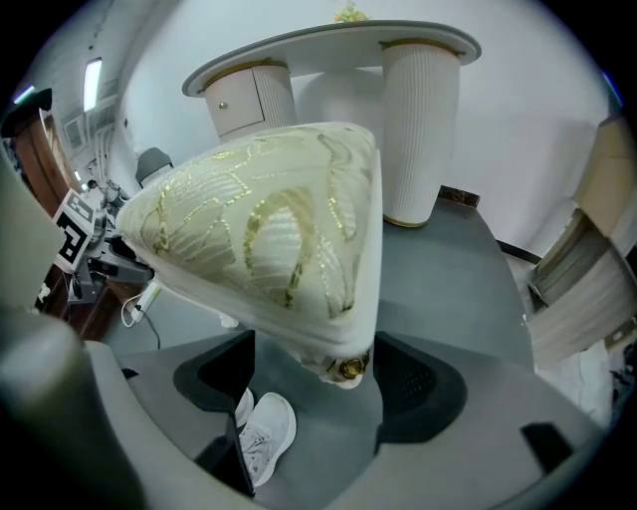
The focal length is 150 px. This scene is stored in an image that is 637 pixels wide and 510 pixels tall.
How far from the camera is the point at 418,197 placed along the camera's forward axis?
0.52 meters

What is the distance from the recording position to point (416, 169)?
0.45 meters

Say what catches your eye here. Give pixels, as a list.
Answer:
- stool [269,228]
- white dressing table [338,45]

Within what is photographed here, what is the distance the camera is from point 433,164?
1.352ft

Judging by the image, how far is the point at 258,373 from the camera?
1.117 feet

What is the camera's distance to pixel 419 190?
1.646 feet

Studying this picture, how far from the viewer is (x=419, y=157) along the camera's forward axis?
0.41 metres

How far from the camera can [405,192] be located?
1.733 feet
